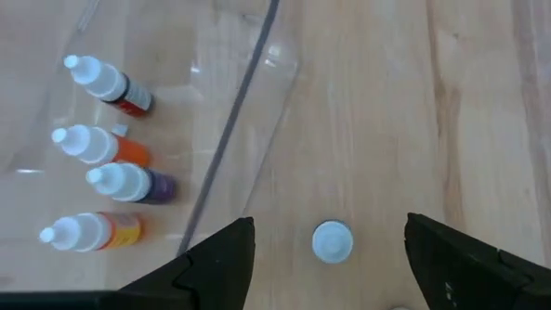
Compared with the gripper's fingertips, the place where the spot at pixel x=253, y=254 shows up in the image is lower.
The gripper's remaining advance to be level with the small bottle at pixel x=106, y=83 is 5.2cm.
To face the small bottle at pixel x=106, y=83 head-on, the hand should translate 10.3cm to the left and 4.6cm up.
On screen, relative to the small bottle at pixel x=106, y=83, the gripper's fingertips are lower.
